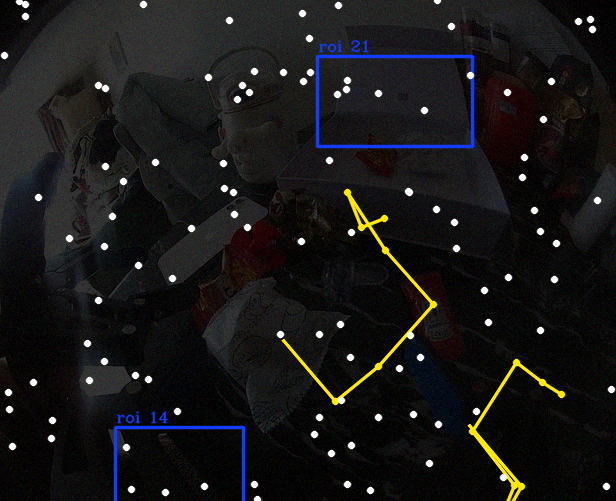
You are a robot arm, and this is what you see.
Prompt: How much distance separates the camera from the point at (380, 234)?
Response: 22.5 centimeters.

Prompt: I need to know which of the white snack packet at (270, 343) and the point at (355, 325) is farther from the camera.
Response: The point at (355, 325).

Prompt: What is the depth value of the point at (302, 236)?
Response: 19.8 centimeters.

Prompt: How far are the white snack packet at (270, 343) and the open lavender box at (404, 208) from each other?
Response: 15.4 centimeters.

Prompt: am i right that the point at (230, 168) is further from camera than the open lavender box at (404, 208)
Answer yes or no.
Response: Yes.

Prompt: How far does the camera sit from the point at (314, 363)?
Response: 13.3 centimeters.

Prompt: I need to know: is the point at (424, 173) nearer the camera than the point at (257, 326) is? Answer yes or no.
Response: No.

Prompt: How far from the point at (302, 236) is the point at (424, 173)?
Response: 21.0 centimeters.

